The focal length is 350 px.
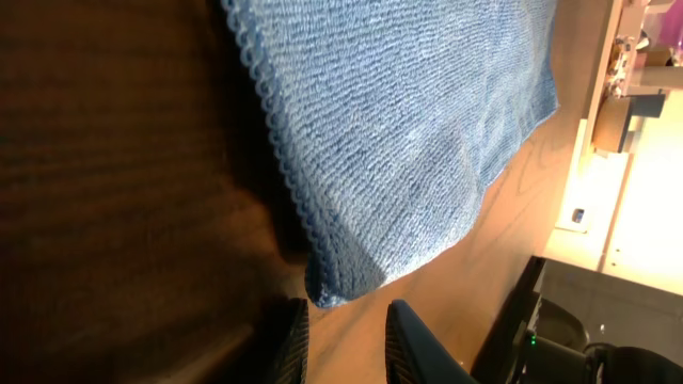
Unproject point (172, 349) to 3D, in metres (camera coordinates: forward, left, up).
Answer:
(0.068, 0.034, -0.031)

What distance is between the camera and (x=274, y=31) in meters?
0.07

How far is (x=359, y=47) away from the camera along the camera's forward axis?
9.1 centimetres

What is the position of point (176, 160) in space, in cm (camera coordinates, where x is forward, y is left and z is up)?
(6.1, 3.0, 0.6)

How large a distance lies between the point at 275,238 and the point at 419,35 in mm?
81

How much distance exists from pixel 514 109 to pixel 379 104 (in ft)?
0.54

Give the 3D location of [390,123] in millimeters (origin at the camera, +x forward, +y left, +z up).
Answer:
(108, -14, 22)

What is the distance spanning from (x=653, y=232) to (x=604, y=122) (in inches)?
89.06

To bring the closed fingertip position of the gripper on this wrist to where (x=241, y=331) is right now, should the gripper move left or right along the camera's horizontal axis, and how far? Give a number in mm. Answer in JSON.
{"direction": "left", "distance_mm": 23}

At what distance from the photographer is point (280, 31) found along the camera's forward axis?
6.9 centimetres

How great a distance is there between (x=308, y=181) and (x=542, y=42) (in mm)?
257

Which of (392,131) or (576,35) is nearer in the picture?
(392,131)

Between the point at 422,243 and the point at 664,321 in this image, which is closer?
the point at 422,243

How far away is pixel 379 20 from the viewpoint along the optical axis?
0.10m

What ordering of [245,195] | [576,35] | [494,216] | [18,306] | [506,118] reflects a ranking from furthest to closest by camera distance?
[576,35] → [494,216] → [506,118] → [245,195] → [18,306]

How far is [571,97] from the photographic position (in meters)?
0.52

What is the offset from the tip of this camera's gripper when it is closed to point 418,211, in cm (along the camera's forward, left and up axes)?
(3.1, -2.8, 2.7)

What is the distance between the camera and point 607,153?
1027mm

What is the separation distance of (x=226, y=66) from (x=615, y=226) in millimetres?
3410

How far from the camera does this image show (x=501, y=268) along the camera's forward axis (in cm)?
33.9

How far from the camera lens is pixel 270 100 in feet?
0.23

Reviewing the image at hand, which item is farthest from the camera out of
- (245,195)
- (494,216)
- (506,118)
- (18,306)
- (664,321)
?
(664,321)

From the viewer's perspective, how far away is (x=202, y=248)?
0.07 metres

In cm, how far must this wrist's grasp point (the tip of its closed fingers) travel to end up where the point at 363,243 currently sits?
2.1

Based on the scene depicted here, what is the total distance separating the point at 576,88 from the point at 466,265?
483mm

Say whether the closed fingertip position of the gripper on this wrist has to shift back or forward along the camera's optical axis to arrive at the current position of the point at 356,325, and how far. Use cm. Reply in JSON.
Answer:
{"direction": "forward", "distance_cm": 3.2}

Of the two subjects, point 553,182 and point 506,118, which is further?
point 553,182
